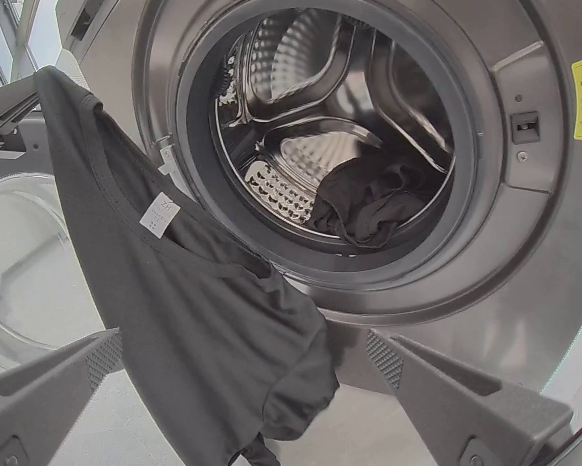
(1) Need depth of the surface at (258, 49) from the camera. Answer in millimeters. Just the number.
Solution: 454
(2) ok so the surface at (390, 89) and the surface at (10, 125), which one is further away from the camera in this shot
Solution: surface at (390, 89)
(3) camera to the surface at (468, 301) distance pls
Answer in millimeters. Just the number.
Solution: 264
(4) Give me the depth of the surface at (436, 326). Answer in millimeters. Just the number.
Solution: 305
